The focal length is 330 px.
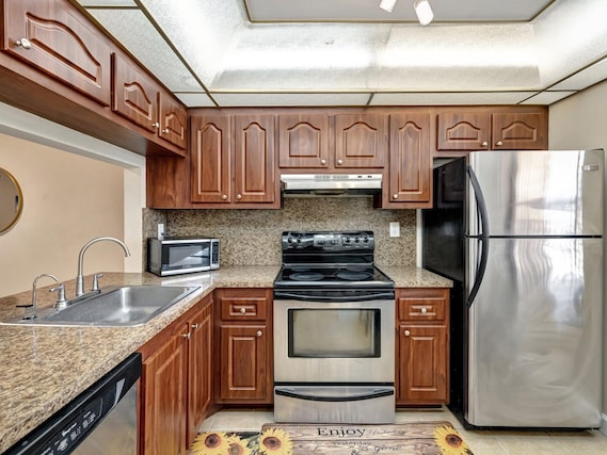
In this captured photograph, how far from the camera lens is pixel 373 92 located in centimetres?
214

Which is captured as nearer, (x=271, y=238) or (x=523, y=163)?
(x=523, y=163)

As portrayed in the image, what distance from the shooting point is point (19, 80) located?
1103 millimetres

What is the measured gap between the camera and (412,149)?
8.00 ft

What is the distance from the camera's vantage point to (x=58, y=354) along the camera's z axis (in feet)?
3.35

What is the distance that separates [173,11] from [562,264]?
2418mm

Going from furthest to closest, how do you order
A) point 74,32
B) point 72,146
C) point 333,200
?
point 333,200 → point 72,146 → point 74,32

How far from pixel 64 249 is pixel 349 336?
3.00 metres

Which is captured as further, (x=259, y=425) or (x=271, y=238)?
(x=271, y=238)

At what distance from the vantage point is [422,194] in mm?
2445

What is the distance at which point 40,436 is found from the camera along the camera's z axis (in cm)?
73

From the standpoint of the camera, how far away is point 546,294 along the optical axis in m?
1.91

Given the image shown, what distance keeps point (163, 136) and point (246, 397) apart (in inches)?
69.4

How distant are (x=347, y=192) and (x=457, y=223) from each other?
2.76 feet

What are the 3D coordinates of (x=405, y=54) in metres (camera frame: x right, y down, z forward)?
(0.61, -1.02, 1.95)

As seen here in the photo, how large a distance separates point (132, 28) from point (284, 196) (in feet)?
5.13

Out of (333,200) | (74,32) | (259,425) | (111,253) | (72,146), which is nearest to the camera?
(74,32)

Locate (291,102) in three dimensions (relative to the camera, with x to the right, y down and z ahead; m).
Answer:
(-0.08, -0.89, 2.36)

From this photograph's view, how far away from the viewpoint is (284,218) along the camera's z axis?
2.81 m

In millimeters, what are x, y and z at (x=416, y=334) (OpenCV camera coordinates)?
(740, 697, 2142)

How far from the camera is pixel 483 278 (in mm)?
1929

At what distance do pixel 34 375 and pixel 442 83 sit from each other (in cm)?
238

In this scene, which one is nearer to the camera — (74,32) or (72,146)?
(74,32)
